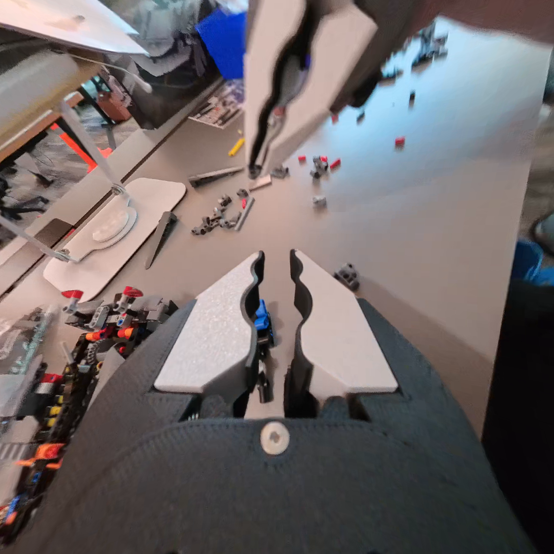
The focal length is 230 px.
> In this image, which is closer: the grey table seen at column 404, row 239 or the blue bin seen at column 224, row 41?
The grey table.
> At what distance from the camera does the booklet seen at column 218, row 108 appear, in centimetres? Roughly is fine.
~50 centimetres.
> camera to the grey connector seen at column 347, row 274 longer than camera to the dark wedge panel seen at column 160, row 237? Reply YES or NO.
NO.
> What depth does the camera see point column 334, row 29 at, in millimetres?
~125 millimetres.
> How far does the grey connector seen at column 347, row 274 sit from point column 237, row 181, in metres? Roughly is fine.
~0.23 metres.
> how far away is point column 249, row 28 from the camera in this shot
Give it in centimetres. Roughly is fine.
~14 centimetres.
